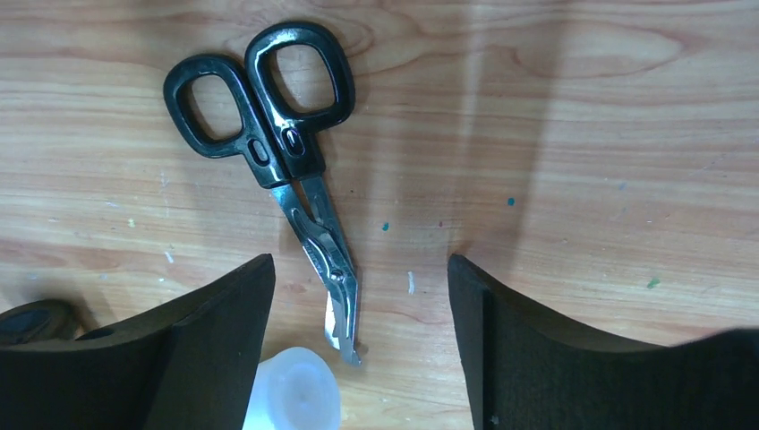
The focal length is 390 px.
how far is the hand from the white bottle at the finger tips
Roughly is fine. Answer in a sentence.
The fingertips are 7 cm from the white bottle.
